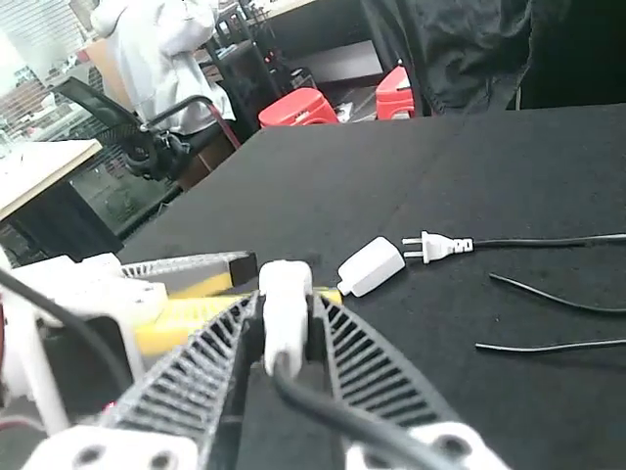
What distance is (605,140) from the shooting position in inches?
13.71

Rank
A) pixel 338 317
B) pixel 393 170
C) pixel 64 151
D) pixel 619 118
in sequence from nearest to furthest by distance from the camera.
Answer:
1. pixel 338 317
2. pixel 619 118
3. pixel 393 170
4. pixel 64 151

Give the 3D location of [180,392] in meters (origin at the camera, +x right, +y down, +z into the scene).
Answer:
(-0.025, 0.032, 0.088)

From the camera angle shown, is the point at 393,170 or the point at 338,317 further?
the point at 393,170

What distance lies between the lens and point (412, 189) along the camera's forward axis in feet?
1.367

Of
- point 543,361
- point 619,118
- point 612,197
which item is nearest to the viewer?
point 543,361

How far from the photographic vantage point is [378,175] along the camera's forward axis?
0.459 m

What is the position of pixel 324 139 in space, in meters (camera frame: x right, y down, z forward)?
(0.022, -0.115, 0.573)

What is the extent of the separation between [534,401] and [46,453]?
0.788 feet

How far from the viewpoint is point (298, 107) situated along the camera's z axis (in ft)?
5.125

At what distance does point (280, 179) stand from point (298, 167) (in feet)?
0.089

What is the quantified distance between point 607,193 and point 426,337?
16.4 centimetres

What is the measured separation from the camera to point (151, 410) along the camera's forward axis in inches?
3.28

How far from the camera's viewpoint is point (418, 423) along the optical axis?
0.082 m

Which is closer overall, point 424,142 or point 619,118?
point 619,118

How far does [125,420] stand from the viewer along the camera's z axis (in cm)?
8.1

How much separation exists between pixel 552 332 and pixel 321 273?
0.187 metres

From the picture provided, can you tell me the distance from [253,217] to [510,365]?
1.065 ft

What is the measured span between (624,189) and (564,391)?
15.9cm

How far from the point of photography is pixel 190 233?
556 millimetres

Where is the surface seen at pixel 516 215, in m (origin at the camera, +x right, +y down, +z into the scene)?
(0.158, -0.010, 0.335)

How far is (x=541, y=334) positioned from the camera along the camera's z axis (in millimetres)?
263

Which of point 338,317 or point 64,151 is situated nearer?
point 338,317
